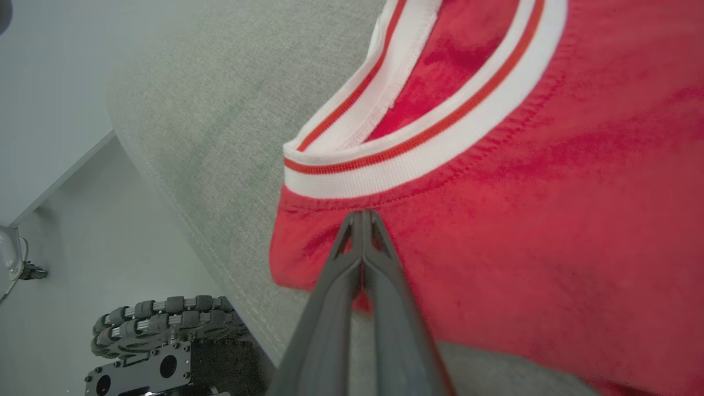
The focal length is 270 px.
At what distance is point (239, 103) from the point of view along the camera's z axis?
17.8cm

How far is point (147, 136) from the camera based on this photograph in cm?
20.8

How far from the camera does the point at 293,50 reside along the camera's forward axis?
180 millimetres

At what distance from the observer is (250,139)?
0.531 feet

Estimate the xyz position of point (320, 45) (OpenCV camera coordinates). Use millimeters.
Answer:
(-20, -97, 173)

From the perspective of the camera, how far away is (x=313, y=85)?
0.531 ft

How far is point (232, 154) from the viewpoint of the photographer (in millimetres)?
162

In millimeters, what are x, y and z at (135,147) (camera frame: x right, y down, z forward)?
(-172, -39, 211)

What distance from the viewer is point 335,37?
16.9cm

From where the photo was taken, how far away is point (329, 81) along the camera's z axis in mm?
158

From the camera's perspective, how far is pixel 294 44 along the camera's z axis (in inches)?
7.16
